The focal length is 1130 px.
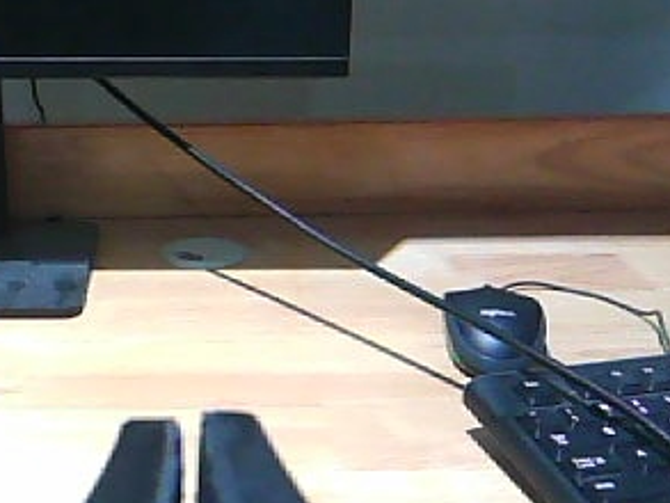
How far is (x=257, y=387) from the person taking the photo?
67.6 centimetres

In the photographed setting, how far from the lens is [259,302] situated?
0.794m

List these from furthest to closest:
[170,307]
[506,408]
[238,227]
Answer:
1. [238,227]
2. [170,307]
3. [506,408]

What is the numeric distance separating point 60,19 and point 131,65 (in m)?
0.057

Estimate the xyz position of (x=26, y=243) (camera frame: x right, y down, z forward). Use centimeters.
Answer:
(-23.7, -0.6, 85.2)

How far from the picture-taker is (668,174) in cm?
102.6

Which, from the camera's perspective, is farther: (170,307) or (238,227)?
(238,227)

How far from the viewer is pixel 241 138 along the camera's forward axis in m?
0.938

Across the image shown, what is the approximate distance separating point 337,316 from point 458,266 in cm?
13.7

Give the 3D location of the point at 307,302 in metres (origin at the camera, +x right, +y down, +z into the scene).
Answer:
(-0.019, 0.036, 0.800)

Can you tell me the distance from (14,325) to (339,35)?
0.295 m

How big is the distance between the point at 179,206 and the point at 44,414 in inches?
13.75

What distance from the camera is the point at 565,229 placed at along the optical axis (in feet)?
3.164

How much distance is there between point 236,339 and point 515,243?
0.290m

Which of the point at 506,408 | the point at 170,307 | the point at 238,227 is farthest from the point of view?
the point at 238,227

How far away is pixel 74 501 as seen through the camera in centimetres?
55.1

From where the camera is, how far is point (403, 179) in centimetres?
98.1

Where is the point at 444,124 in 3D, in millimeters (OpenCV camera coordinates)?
(91, -107, 972)

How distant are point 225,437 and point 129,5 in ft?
2.211

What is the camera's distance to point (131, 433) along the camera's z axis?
108mm

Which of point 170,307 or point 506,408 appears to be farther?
point 170,307

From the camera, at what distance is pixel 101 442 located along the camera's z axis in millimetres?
605
